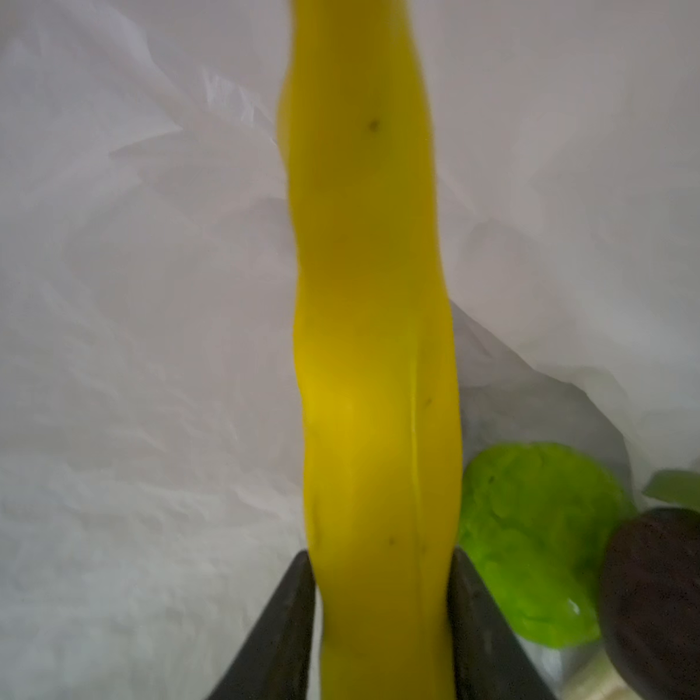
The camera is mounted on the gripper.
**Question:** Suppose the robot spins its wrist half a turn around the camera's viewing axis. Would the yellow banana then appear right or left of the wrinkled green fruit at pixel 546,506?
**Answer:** right

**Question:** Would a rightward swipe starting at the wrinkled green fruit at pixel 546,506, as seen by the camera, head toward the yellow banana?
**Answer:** no

